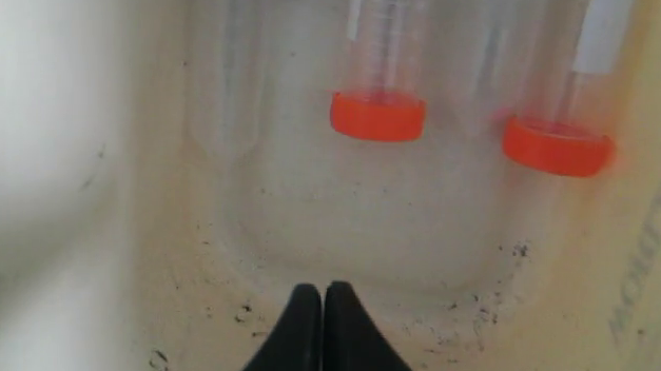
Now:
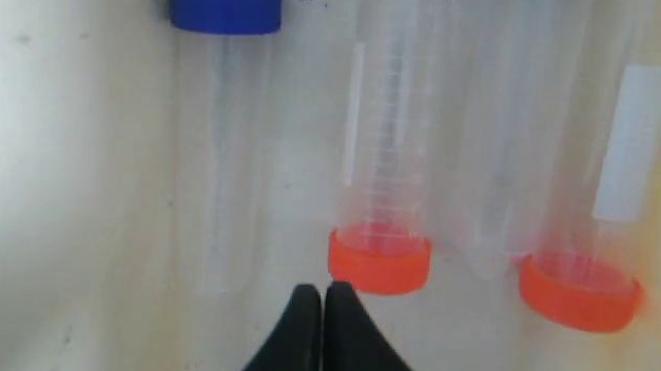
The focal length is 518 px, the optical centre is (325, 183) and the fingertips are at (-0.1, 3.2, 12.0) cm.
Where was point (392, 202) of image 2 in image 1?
[393, 53]
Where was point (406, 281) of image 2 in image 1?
[404, 130]
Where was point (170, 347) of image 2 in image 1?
[182, 205]
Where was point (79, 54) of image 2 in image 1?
out of view
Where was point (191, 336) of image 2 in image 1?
[202, 197]
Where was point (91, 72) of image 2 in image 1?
out of view
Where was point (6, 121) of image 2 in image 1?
out of view
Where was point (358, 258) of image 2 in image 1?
[361, 108]
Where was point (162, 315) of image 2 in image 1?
[176, 172]
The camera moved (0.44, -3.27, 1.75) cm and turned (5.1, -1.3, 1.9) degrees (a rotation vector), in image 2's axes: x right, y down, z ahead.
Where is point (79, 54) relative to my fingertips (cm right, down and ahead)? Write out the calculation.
Match in image 1: out of view, so can't triangulate
Depth ≈ 13.3 cm
Right of the camera = (x - centre x) × depth / focal length = (79 - 325) × 13.3 / 518 = -6.3 cm
Down from the camera = (y - centre y) × depth / focal length = (54 - 183) × 13.3 / 518 = -3.3 cm
From the fingertips = (right, down, depth) - fingertips = (-6.3, -3.3, 13.3) - (-0.1, 3.2, 12.0) = (-6.2, -6.5, 1.3) cm
Is that point where the fingertips would close? no
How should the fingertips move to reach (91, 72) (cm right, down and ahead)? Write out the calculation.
Match in image 1: out of view, so can't triangulate
Depth ≈ 13.9 cm
Right of the camera = (x - centre x) × depth / focal length = (91 - 325) × 13.9 / 518 = -6.3 cm
Down from the camera = (y - centre y) × depth / focal length = (72 - 183) × 13.9 / 518 = -3.0 cm
From the fingertips = (right, down, depth) - fingertips = (-6.3, -3.0, 13.9) - (-0.1, 3.2, 12.0) = (-6.2, -6.2, 1.9) cm
Is that point where the fingertips would close? no
